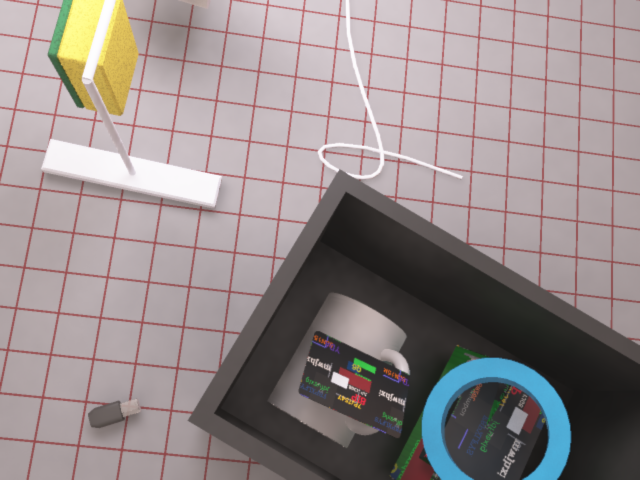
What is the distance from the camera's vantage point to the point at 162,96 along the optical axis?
0.674m

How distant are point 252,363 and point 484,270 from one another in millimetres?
238

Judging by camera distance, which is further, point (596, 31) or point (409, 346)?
point (596, 31)

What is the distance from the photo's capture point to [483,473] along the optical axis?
1.754 ft

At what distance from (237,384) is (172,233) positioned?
150 mm

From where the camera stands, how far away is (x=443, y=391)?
1.715ft

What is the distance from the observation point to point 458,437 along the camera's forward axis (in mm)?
539

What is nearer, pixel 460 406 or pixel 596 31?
pixel 460 406

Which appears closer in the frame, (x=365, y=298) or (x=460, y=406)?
(x=460, y=406)

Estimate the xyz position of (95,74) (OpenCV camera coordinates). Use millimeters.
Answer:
(-154, -114, 480)

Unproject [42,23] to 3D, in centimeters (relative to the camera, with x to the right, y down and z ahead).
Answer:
(-26.8, -20.9, 67.6)

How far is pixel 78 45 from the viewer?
46.9cm

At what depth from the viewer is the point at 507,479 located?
21.14 inches

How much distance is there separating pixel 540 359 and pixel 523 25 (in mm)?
351

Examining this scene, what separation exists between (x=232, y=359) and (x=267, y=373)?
170 mm

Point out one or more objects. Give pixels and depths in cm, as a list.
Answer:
- box (494, 440): 54.4 cm

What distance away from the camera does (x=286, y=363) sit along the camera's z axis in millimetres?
630

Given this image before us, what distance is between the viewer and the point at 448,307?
2.052ft
